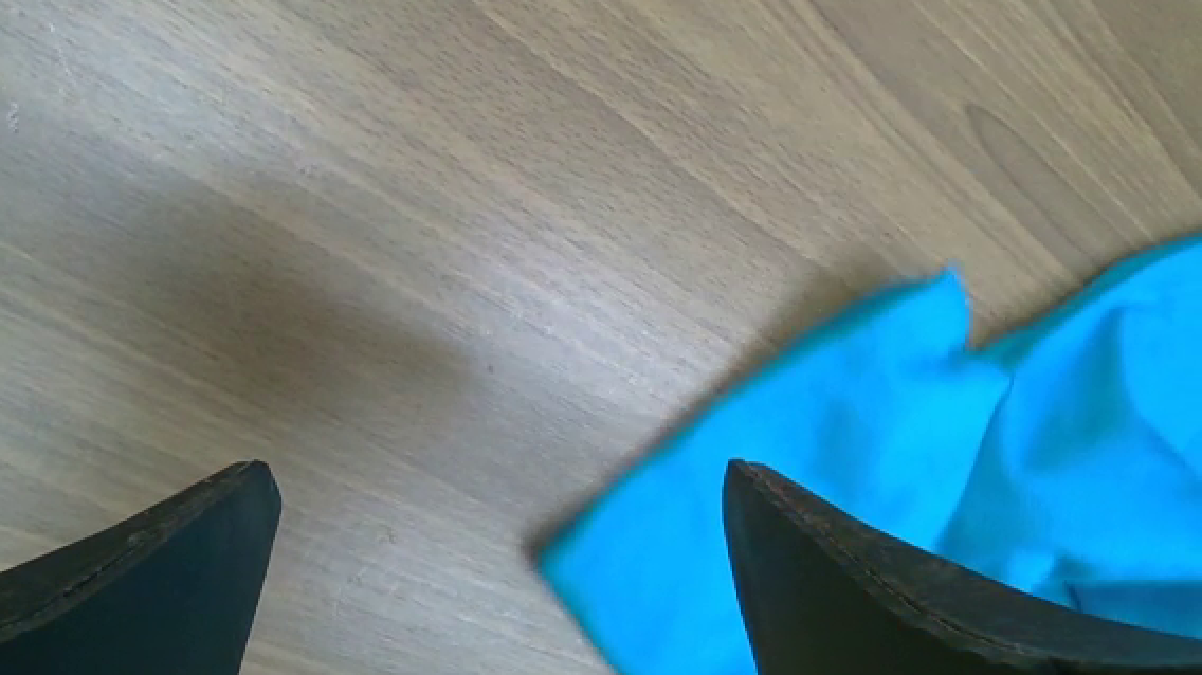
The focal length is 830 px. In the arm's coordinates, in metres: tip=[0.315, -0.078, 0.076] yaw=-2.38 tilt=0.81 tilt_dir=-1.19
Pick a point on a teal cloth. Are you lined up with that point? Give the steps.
Teal cloth: at (1035, 455)
Spot straight below the gripper: (415, 418)
Gap right in the image ≈ 0.213 m
Gap up in the image ≈ -0.027 m
Image right, in the arm's axes = (cos(yaw), sin(yaw)) = (cos(-2.38), sin(-2.38)) = (-0.724, -0.690)
Image up, in the arm's axes = (-sin(yaw), cos(yaw)) = (0.690, -0.724)
Move = gap right · image right + gap up · image up = 0.213 · (-0.724, -0.690) + (-0.027) · (0.690, -0.724) = (-0.173, -0.127) m
New position = tip + move = (0.315, -0.078) + (-0.173, -0.127) = (0.142, -0.205) m
Distance to move = √((-0.173)² + (-0.127)²) = 0.215 m
Lined up (within 0.02 m)? 0.215 ≥ 0.02, so no
